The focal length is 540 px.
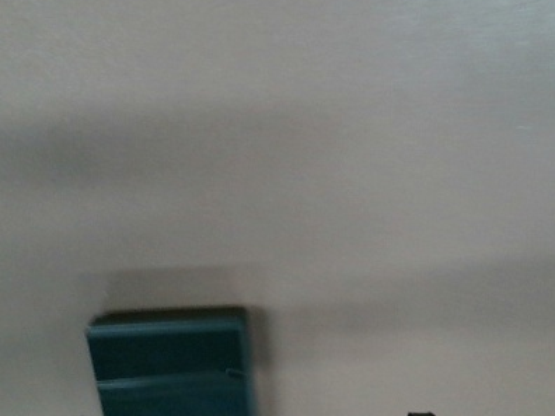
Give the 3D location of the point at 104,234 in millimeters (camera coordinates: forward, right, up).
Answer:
(240, -76, -12)

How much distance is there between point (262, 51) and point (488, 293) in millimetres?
140

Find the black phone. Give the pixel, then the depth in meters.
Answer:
[171,391], 0.239 meters

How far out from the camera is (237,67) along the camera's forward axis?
0.218 meters

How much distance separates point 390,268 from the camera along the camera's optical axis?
233 millimetres

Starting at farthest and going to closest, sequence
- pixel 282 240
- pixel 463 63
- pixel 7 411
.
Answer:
1. pixel 7 411
2. pixel 282 240
3. pixel 463 63

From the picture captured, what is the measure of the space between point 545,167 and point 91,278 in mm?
201

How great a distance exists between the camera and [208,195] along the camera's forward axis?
0.761 ft

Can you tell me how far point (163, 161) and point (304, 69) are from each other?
2.76 inches

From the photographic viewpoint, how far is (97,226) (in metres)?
0.239

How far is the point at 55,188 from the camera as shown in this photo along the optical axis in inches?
9.30

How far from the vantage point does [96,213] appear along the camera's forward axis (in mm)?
238

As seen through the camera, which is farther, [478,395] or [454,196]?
[478,395]

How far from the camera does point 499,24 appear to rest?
20.7 cm

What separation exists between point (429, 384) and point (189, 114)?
0.529 ft

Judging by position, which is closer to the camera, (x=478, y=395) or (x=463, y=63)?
(x=463, y=63)

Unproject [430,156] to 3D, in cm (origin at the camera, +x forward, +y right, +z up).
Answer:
(22.1, 6.2, 2.1)

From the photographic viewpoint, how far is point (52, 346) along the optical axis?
0.256m
